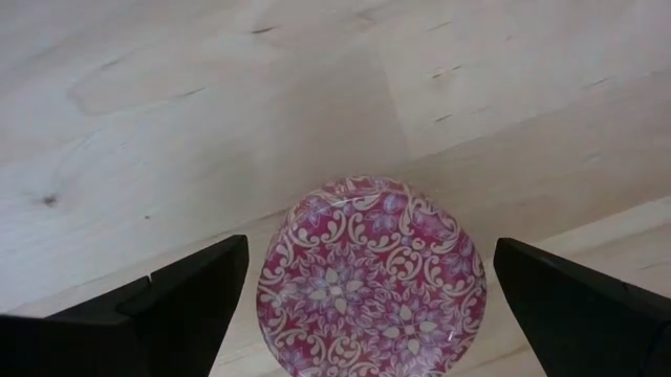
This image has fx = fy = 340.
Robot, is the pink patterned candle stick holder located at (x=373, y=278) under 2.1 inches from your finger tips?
Yes.
